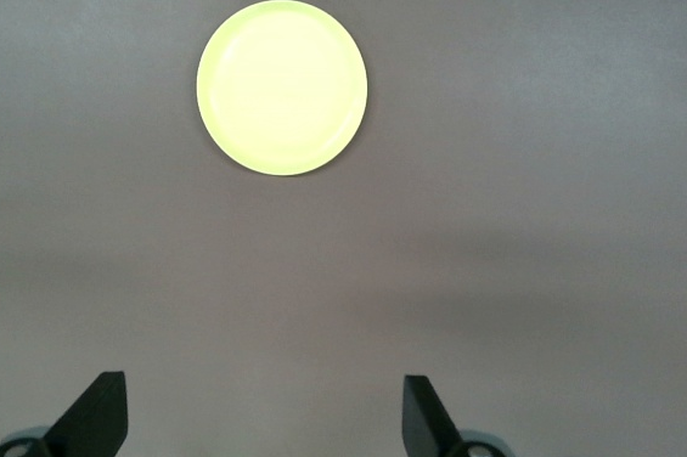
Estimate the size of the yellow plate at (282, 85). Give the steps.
True size ≈ 18.6 cm
Edges: (282, 0), (282, 174)
Size in pixels = 174 − 0 = 174 px
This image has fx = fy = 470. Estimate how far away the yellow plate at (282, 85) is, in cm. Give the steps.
Distance from the camera = focal length × true size ÷ size in pixels = 470 × 18.6 ÷ 174 = 50.2 cm
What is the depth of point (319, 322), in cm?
58.9
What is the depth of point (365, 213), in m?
0.56
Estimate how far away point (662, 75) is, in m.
0.52
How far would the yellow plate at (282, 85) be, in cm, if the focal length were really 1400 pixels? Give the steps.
Distance from the camera = focal length × true size ÷ size in pixels = 1400 × 18.6 ÷ 174 = 149.7 cm
